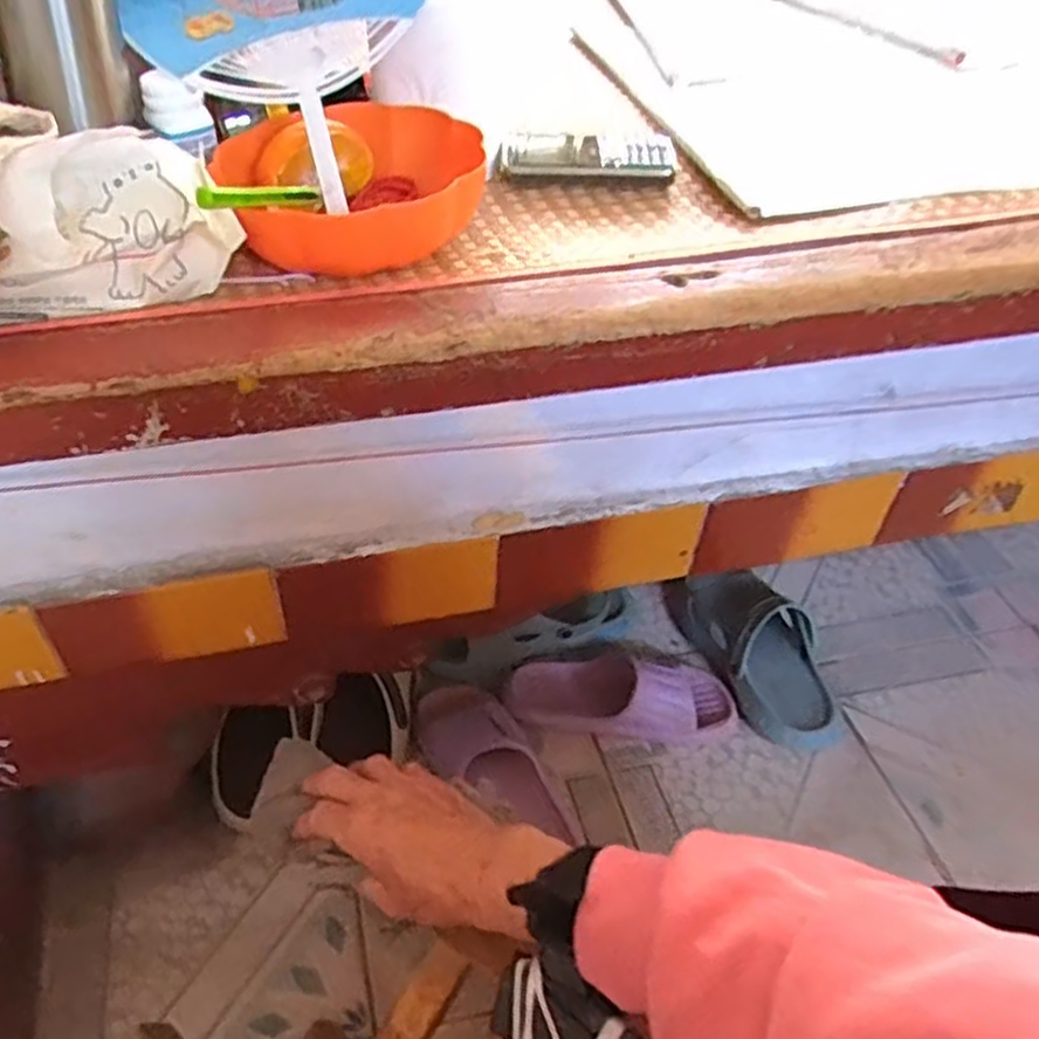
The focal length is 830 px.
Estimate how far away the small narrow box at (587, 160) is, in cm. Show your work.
Edge pixels: (497, 157), (676, 157)
True size ~ 13.2 cm
Size in pixels = 676 - 497 = 179 px
Depth = focal length * true size / size in pixels = 830 * 13.2 / 179 = 61.2 cm
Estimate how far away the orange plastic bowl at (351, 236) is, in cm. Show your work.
Edge pixels: (235, 215), (487, 154)
True size ~ 17.2 cm
Size in pixels = sqrt((487 - 235)**2 + (215 - 154)**2) = 259 px
Depth = focal length * true size / size in pixels = 830 * 17.2 / 259 = 55.1 cm
